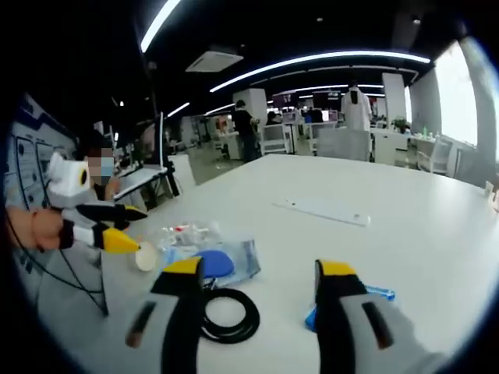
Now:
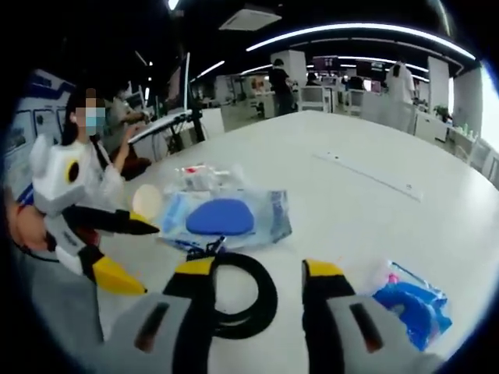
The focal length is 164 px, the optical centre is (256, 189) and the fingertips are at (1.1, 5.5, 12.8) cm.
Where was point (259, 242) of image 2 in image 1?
[239, 279]
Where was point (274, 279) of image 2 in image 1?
[254, 302]
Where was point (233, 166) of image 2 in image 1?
[210, 222]
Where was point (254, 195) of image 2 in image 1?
[230, 245]
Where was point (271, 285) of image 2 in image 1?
[254, 307]
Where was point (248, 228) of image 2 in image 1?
[230, 270]
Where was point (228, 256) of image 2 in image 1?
[220, 290]
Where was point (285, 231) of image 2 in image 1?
[256, 269]
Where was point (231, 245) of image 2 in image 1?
[220, 283]
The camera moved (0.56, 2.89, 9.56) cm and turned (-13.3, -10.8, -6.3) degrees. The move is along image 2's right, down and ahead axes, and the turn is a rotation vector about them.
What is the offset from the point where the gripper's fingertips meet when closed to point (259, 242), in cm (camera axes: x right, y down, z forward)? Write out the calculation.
Same point in image 1: (239, 279)
Lens distortion: too large to triangulate
Depth ≈ 19.6 cm
Right of the camera ≈ 0.4 cm
Down from the camera ≈ 6.6 cm
Offset = (right, down, depth) − fingertips = (0.4, 6.6, 19.6) − (1.1, 5.5, 12.8) = (-0.7, 1.1, 6.8) cm
Between the fingers? no
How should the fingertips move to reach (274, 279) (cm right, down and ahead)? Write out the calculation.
Same point in image 1: (254, 302)
Lens distortion: too large to triangulate
Depth ≈ 16.6 cm
Right of the camera ≈ 2.1 cm
Down from the camera ≈ 10.2 cm
Offset = (right, down, depth) − fingertips = (2.1, 10.2, 16.6) − (1.1, 5.5, 12.8) = (1.0, 4.7, 3.8) cm
Between the fingers? no
